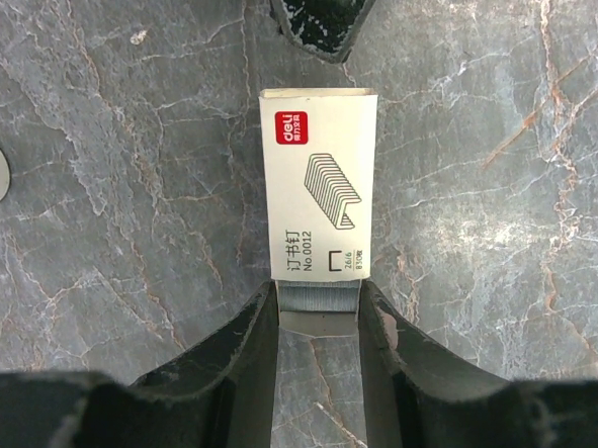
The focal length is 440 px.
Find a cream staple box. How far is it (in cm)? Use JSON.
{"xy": [319, 120], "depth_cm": 11.2}
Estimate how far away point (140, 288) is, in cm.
15.8
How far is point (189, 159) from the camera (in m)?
0.142
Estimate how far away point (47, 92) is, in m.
0.139
